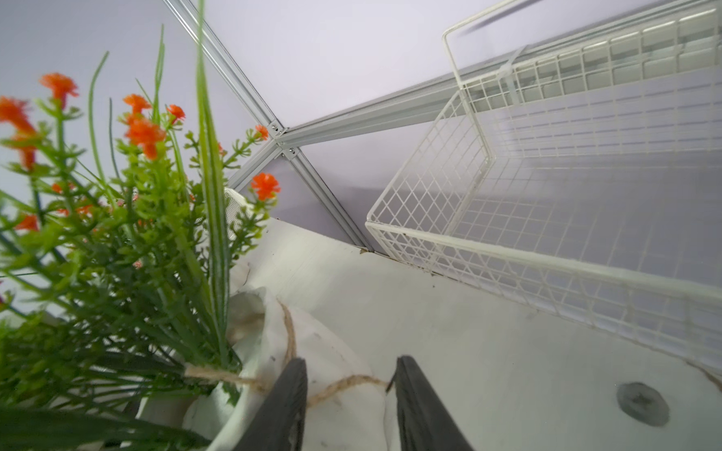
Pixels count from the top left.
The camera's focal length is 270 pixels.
Depth comparison between point x=431, y=76 and point x=448, y=400: which is farther? Use a full sentence.
Comparing point x=448, y=400 and point x=431, y=76, the more distant object is point x=431, y=76.
Depth comparison between point x=558, y=121 and point x=237, y=434: which is farther? Use a full sentence.
Comparing point x=237, y=434 and point x=558, y=121, the more distant object is point x=558, y=121.
Depth comparison between point x=499, y=393 and point x=132, y=20: which is farther? Use a full sentence.
Comparing point x=132, y=20 and point x=499, y=393, the more distant object is point x=132, y=20.
If I'm looking through this camera, how far away is point x=468, y=375? Use a full sentence.
The camera is separated from point x=468, y=375 by 135mm.
Please determine how far apart point x=132, y=20 and point x=431, y=76 are. Use a full sentence.
distance from point x=132, y=20 to point x=431, y=76 is roughly 561mm
Could you tell me how far apart point x=237, y=434 and point x=558, y=121 really are? Use a full sentence.
The estimated distance from point x=558, y=121 to point x=237, y=434 is 287mm.
